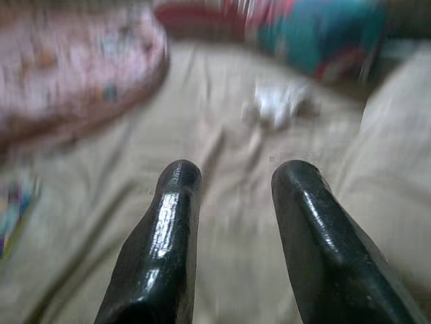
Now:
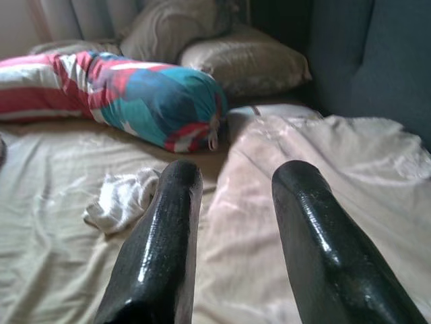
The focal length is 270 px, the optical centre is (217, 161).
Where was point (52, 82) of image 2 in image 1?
[214, 2]
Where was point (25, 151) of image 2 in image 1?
[186, 60]
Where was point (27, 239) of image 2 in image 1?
[200, 121]
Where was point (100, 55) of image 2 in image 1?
out of view
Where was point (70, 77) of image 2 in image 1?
[232, 0]
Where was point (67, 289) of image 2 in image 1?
[237, 160]
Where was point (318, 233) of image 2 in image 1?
on the gripper
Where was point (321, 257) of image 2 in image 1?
on the gripper
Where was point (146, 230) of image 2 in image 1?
on the gripper
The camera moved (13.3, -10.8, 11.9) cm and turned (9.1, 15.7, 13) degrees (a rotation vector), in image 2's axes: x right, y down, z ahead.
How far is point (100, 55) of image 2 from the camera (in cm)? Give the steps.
In image 1: out of view, so can't triangulate
Depth ≈ 79.1 cm
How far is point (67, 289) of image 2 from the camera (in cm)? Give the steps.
In image 1: (237, 160)
Lens distortion: small
Corrected for the turn = (237, 160) rotated by (-9.1, -15.7, -13) degrees = (167, 207)
Disparity in x = 167 - 67 = 100 px
Pixels from centre = 167 - 217 = -50 px
Depth = (focal length * move right - pixels from centre * move ahead) / disparity = (270 * 13.3 - (-50) * 11.9) / 100 = (3591 - (-595)) / 100 = 4186 / 100 = 41.9 cm
